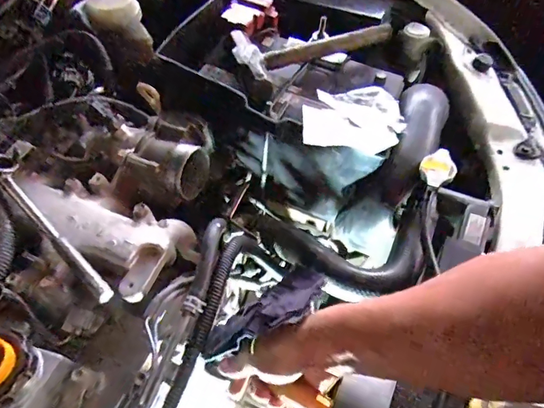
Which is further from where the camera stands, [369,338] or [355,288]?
[355,288]

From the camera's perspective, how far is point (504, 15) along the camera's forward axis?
2.437ft

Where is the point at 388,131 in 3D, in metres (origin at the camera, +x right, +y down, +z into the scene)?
(0.151, -0.095, 0.556)

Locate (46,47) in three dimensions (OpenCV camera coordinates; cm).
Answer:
(-31.8, -22.0, 60.2)

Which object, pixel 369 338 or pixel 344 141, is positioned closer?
pixel 369 338

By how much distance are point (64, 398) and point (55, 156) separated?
0.956 feet

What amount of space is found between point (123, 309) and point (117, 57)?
1.446 ft

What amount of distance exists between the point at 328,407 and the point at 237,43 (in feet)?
1.630

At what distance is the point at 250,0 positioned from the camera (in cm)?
69.6

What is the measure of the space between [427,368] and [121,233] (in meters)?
0.324

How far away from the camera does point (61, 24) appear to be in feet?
1.973

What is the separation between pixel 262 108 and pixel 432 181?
0.237 metres

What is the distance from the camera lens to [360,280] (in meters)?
0.495

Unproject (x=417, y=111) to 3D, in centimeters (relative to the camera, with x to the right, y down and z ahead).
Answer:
(22.0, -13.9, 64.5)

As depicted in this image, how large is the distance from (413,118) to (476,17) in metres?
0.274

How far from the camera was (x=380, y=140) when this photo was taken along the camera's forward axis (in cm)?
54.7

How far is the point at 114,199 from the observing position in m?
0.521

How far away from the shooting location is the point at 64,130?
57.6 cm

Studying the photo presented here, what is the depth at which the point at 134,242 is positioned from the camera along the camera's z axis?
0.445m

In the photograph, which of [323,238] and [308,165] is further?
[323,238]

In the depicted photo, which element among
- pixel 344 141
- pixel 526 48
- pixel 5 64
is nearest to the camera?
pixel 344 141

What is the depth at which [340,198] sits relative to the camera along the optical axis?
67.2cm

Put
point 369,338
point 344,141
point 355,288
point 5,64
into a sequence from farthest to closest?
point 5,64 → point 344,141 → point 355,288 → point 369,338
